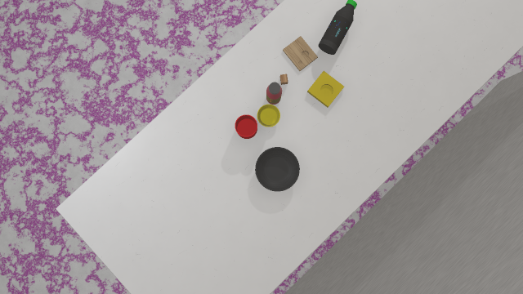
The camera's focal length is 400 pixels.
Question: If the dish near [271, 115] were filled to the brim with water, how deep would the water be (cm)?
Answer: 1.5 cm

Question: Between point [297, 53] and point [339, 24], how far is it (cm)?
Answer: 14.0 cm

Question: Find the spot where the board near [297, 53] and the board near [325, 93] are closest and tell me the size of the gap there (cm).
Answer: 4.2 cm

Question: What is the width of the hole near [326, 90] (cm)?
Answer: 3.7 cm

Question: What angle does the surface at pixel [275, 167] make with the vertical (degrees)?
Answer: 90 degrees

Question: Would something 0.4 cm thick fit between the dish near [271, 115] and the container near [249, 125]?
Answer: yes

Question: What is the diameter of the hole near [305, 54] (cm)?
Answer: 2.1 cm

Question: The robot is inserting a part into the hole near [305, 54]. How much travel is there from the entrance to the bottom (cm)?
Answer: 0.7 cm

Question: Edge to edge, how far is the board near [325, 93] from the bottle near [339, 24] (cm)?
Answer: 5.5 cm

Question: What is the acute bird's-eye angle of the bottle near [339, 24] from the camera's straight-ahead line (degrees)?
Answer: 32 degrees

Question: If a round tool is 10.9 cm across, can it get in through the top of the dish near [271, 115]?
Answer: no

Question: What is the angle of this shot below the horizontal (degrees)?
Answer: 84 degrees

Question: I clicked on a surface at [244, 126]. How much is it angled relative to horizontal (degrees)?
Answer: 1 degree

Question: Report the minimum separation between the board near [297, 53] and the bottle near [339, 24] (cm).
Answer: 1.9 cm

